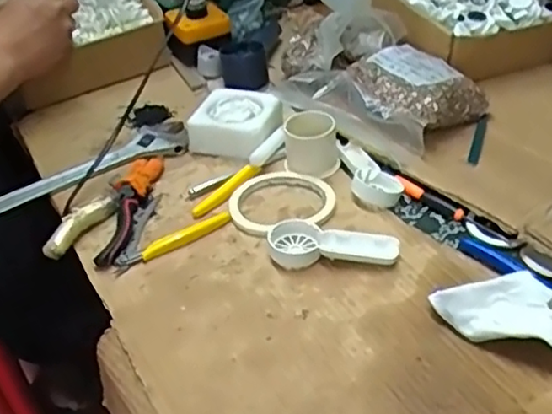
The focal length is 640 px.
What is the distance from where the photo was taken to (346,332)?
0.502 metres

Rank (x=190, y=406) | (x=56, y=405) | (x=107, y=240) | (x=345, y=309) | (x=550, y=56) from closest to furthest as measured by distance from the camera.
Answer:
(x=190, y=406) → (x=345, y=309) → (x=107, y=240) → (x=550, y=56) → (x=56, y=405)

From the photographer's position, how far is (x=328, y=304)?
0.528 metres

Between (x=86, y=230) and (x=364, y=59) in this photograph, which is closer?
(x=86, y=230)

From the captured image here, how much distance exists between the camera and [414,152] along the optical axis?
653mm

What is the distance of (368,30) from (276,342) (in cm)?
38.9

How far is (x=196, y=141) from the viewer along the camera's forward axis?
0.694 metres

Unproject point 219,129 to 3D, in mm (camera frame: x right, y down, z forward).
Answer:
(-61, -83, 694)

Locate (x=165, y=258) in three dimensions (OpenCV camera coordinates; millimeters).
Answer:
(-100, 47, 581)

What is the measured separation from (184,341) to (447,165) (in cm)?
31.5

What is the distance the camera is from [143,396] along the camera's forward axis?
0.474 metres

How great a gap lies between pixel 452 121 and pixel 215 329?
0.347 m

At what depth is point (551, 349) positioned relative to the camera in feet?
1.513

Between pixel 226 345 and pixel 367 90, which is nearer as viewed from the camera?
pixel 226 345

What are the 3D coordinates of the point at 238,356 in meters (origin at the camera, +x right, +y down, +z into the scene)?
(-0.029, 0.114, 0.492)

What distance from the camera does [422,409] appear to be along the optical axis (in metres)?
0.449

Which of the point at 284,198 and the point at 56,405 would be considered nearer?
the point at 284,198

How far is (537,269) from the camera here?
1.788 feet

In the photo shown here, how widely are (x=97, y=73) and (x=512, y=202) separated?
51.2 centimetres

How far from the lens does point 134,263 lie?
579 mm

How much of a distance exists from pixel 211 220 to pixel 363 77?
24.0cm

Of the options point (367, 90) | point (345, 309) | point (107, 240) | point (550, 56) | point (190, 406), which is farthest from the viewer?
point (550, 56)

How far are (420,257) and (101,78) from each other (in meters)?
0.473
